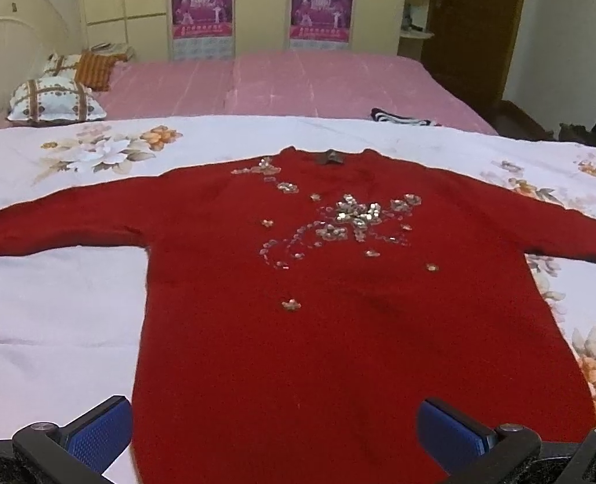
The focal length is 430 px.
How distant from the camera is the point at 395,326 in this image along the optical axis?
363 millimetres

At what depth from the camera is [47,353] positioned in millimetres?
319

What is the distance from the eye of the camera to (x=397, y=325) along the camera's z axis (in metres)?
0.36

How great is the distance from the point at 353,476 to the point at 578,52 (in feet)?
10.68

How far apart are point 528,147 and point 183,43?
2342 millimetres

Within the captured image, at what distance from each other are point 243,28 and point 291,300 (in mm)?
2556

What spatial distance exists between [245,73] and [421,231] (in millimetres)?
1537

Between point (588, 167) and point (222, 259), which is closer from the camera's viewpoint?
point (222, 259)

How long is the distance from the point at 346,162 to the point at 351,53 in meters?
1.84

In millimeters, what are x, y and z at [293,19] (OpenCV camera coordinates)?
(-14, -1421, 2493)

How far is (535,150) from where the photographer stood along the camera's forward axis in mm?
747

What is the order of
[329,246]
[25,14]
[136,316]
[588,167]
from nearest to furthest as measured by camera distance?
[136,316] < [329,246] < [588,167] < [25,14]

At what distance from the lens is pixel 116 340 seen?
337mm

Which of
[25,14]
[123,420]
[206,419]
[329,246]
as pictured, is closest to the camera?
[123,420]

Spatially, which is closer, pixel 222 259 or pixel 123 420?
pixel 123 420

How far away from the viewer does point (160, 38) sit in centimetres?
242.9

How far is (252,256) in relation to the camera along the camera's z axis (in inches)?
16.79

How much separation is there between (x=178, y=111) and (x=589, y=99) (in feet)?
8.59

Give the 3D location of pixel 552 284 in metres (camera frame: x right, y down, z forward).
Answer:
(0.296, 0.041, 0.439)

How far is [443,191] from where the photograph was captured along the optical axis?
0.56 m

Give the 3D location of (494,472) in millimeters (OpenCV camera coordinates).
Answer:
(41, 45, 72)

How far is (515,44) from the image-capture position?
300.4cm

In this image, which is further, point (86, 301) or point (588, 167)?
point (588, 167)
